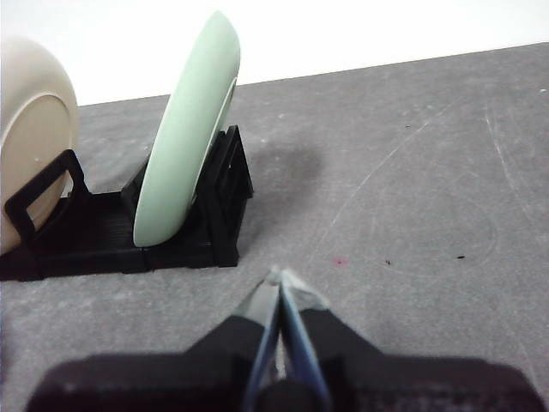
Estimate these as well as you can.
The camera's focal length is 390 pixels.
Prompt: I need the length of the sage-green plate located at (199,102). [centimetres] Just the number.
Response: 17.3

